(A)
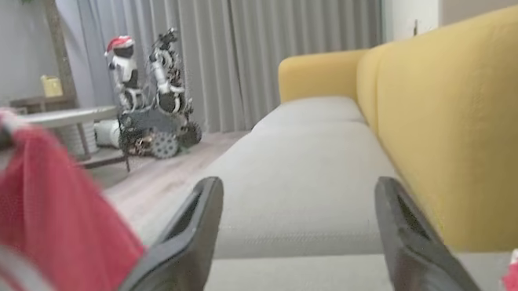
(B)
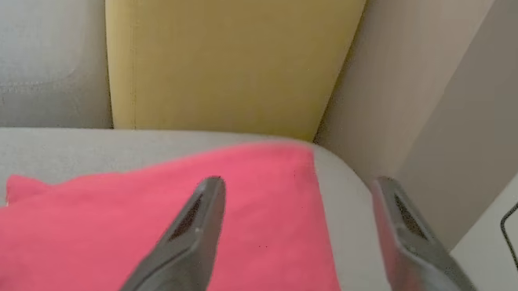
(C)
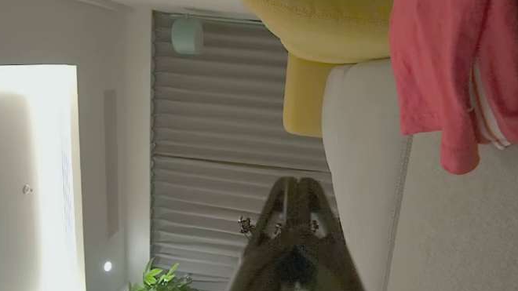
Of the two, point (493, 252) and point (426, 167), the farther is point (426, 167).
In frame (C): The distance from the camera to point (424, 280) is 0.3 m.
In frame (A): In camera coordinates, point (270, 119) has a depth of 2.0 m.
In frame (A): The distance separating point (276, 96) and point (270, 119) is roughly 1.9 m.
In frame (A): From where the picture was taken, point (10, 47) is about 3.1 m away.
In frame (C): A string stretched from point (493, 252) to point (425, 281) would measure 0.1 m.
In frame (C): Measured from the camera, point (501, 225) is 0.2 m away.
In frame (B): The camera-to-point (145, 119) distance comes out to 0.5 m.
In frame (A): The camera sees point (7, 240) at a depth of 0.2 m.
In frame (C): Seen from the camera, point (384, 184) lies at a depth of 0.4 m.
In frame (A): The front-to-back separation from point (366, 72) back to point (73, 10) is 1.9 m.
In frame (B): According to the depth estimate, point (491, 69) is 0.4 m from the camera.
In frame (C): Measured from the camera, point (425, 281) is 0.3 m away.
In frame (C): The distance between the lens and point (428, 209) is 0.3 m.
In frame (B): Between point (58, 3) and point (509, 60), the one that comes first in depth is point (509, 60).
